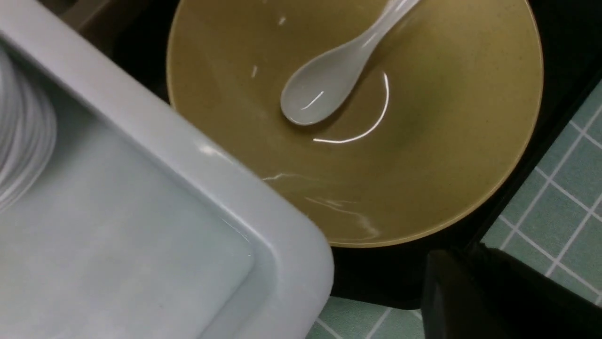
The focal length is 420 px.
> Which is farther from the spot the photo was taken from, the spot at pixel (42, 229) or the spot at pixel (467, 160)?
the spot at pixel (42, 229)
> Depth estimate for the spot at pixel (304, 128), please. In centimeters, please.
32.1 cm
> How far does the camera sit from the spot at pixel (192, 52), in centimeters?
26.4 cm
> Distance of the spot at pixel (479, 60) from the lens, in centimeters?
28.5 cm
